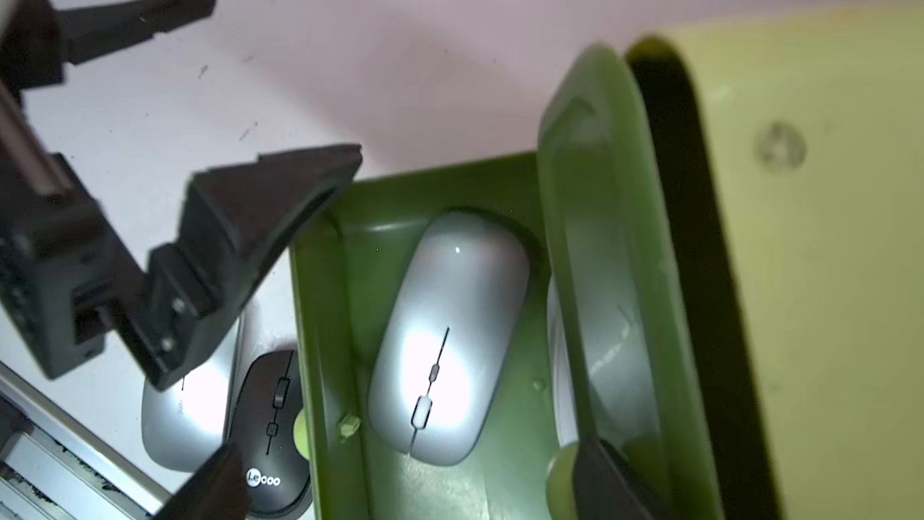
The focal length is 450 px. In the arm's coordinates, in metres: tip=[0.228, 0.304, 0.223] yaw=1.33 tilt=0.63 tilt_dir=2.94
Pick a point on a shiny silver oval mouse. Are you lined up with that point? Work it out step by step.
Shiny silver oval mouse: at (447, 338)
Where the gripper would land, going straight down: (428, 369)
Offset right in the image ≈ 0.010 m
Offset up in the image ≈ 0.014 m
Image right, in the arm's axes = (cos(yaw), sin(yaw)) = (cos(1.33), sin(1.33)) = (0.238, 0.971)
Image up, in the arm's axes = (-sin(yaw), cos(yaw)) = (-0.971, 0.238)
Move = offset right × image right + offset up × image up = 0.010 × (0.238, 0.971) + 0.014 × (-0.971, 0.238) = (-0.011, 0.013) m
Target = tip + move = (0.228, 0.304) + (-0.011, 0.013) = (0.217, 0.317) m
Length of the move = √((-0.011)² + 0.013²) = 0.017 m
Lined up (within 0.02 m)? 0.017 < 0.02, so yes
